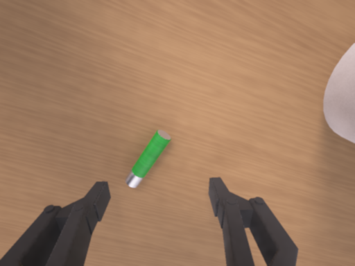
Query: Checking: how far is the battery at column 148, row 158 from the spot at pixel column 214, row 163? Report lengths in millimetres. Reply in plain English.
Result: The 3D distance between the battery at column 148, row 158 and the spot at pixel column 214, row 163 comes to 48 mm.
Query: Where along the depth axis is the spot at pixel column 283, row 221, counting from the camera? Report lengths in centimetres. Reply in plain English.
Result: The spot at pixel column 283, row 221 lies at roughly 15.2 cm from the camera.
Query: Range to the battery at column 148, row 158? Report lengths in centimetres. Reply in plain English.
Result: The estimated depth of the battery at column 148, row 158 from the camera is 11.1 cm.
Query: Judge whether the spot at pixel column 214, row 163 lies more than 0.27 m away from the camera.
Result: No
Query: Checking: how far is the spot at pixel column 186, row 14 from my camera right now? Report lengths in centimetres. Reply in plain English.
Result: Seen from the camera, the spot at pixel column 186, row 14 lies at a depth of 8.8 cm.
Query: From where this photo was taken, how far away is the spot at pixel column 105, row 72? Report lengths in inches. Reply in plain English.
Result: The depth of the spot at pixel column 105, row 72 is 3.9 in.
